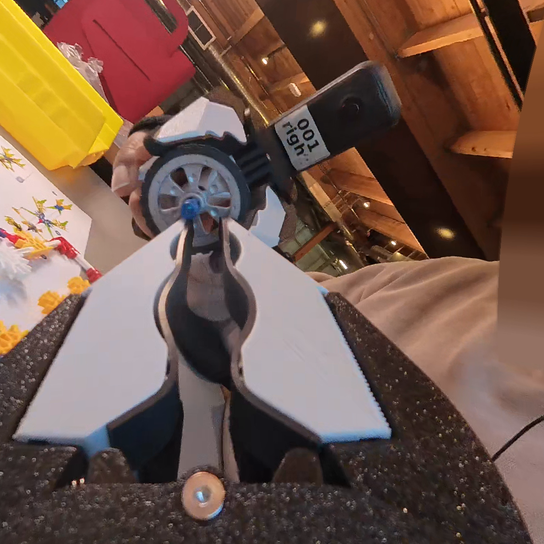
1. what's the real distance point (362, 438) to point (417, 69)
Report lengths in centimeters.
470.2cm
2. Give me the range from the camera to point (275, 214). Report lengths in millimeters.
220mm
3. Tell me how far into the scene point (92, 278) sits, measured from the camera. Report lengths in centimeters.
31.4cm
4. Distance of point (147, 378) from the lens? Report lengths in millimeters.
71mm
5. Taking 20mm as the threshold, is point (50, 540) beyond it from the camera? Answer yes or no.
yes
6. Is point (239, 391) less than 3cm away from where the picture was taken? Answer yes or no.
no
